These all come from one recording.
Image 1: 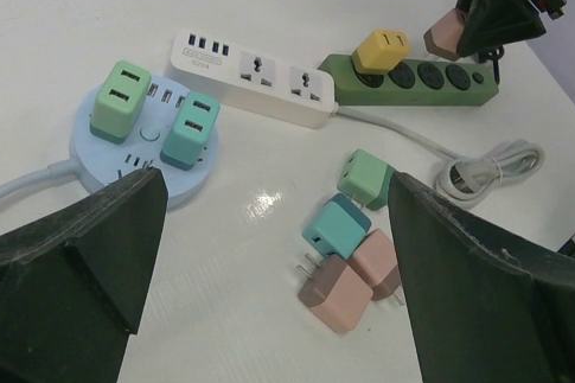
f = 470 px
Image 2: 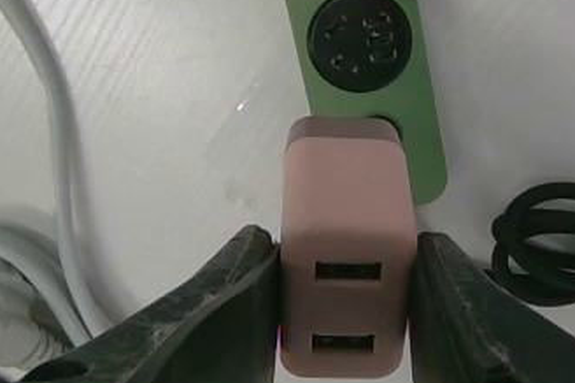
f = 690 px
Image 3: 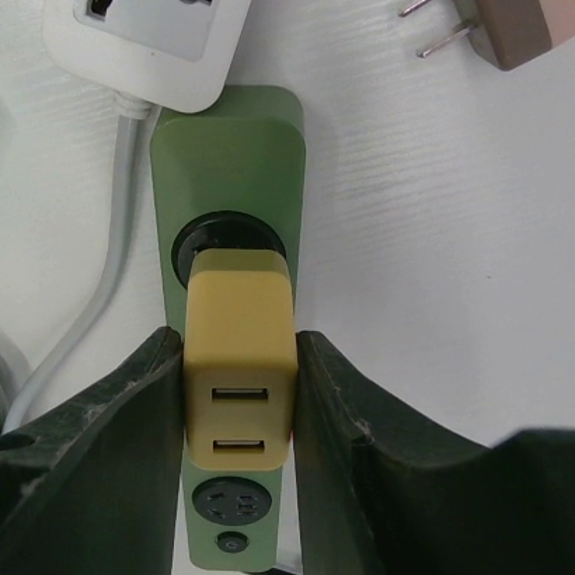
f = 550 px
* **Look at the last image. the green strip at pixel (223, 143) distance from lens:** 6.1 inches
